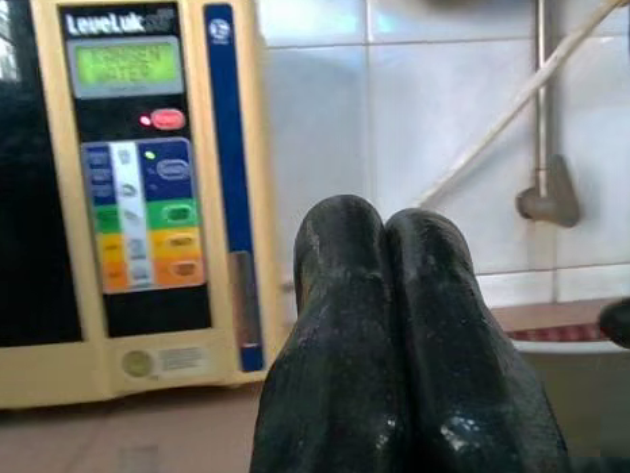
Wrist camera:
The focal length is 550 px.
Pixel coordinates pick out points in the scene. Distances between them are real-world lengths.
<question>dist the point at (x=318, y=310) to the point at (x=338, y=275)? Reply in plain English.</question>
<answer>A straight line from the point at (x=318, y=310) to the point at (x=338, y=275) would be 0.3 inches long.</answer>
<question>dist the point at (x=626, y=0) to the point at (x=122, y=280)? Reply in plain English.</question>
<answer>A straight line from the point at (x=626, y=0) to the point at (x=122, y=280) would be 15.9 inches long.</answer>
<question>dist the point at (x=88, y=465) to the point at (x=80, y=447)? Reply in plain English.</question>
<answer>A straight line from the point at (x=88, y=465) to the point at (x=80, y=447) would be 0.9 inches long.</answer>
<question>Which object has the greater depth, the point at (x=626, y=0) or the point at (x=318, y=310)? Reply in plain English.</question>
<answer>Of the point at (x=626, y=0) and the point at (x=318, y=310), the camera is farther from the point at (x=626, y=0).</answer>
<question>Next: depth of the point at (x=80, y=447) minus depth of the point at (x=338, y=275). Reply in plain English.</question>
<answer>Measured from the camera, the point at (x=80, y=447) sits behind the point at (x=338, y=275) by 11.5 inches.</answer>
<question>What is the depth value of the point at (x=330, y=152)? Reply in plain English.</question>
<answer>The point at (x=330, y=152) appears at a camera distance of 21.0 inches.</answer>
